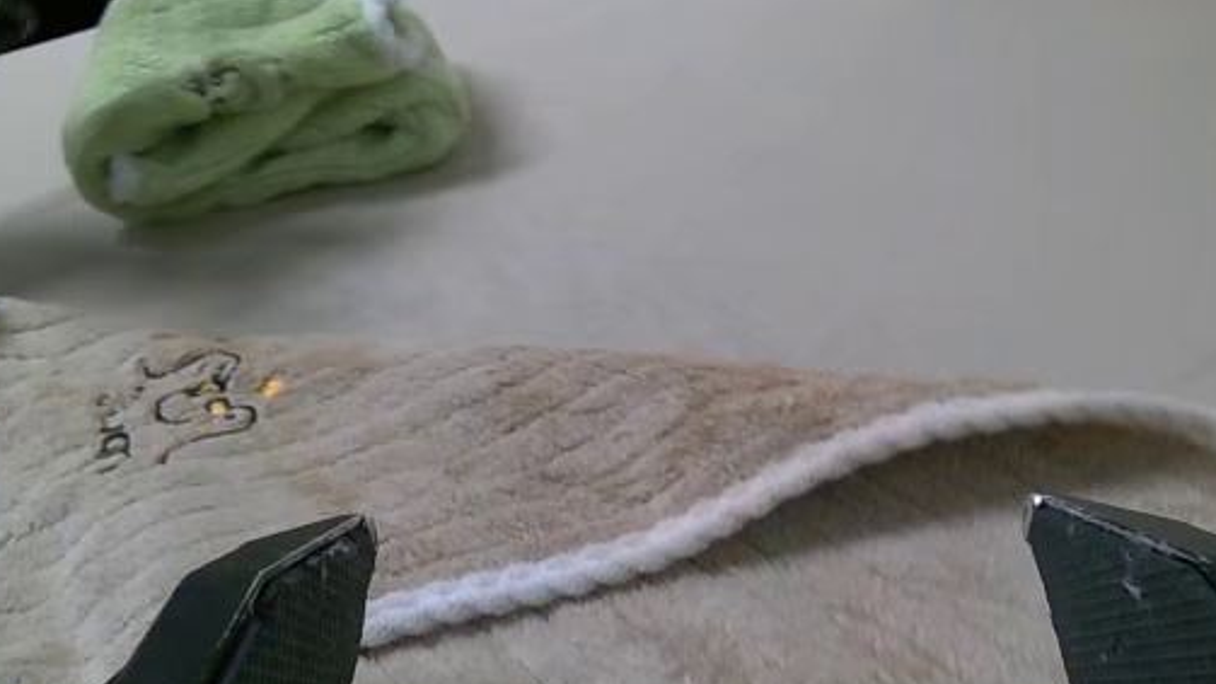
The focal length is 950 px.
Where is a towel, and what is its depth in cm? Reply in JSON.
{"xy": [257, 73], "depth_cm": 35.9}
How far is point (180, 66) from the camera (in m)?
0.36
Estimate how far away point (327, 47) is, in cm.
36.9
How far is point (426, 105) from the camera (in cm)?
39.5
